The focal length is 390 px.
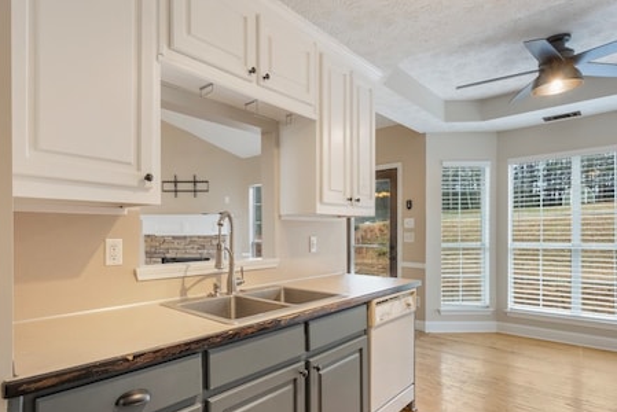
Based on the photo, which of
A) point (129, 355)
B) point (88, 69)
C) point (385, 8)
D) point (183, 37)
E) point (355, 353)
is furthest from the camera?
point (385, 8)

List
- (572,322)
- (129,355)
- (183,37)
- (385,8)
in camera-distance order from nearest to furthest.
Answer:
(129,355), (183,37), (385,8), (572,322)

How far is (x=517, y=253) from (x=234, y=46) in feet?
14.7

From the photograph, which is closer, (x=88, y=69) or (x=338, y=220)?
(x=88, y=69)

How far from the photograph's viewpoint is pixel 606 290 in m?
4.51

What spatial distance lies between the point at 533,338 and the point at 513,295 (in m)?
0.53

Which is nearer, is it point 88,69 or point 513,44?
point 88,69

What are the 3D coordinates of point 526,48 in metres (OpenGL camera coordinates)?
(1.62, 1.17, -3.24)

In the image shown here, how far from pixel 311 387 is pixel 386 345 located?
0.79 meters

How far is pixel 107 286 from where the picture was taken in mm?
1617

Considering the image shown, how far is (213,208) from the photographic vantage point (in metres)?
7.67

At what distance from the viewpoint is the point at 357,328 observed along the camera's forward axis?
212cm

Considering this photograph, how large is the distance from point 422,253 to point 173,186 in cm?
471

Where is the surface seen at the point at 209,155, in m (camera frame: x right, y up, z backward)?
(-2.05, 1.00, -7.77)

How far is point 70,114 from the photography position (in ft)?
4.07

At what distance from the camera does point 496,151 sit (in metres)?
5.21

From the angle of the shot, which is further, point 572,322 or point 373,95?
point 572,322

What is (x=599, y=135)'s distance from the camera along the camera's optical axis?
4615mm

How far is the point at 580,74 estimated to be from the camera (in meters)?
3.16

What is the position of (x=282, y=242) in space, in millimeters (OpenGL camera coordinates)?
(-193, -260, -2661)

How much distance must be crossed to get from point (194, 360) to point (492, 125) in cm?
471

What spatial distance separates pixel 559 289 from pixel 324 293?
3.82m

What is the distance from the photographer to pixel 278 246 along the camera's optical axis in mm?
2622
